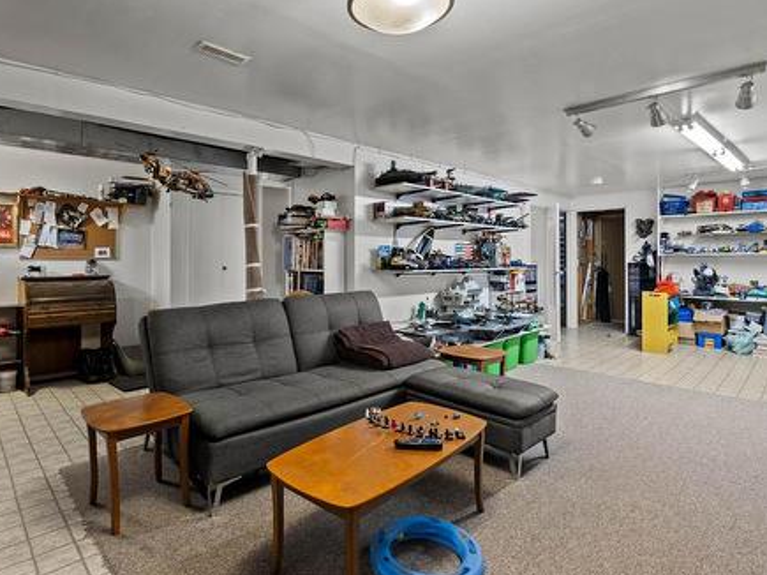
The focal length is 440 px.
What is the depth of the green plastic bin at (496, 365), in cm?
477.5
